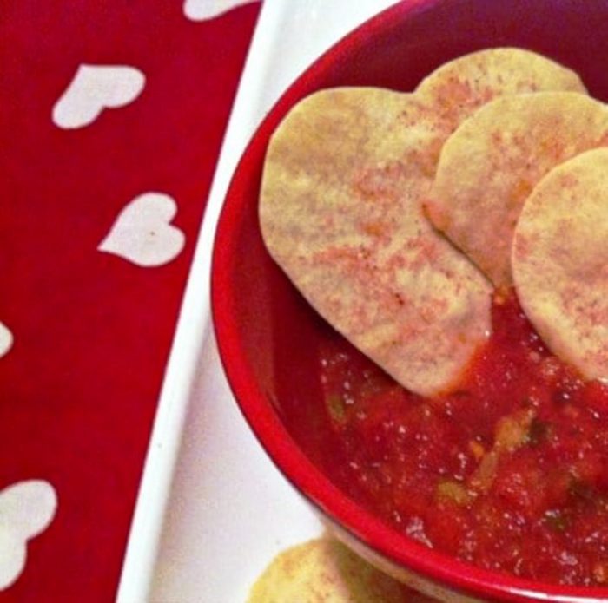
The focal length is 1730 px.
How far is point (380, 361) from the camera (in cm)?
37.6
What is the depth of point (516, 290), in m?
0.379
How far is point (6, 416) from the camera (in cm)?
45.2
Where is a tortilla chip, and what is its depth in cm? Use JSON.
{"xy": [372, 232], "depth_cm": 37.8}
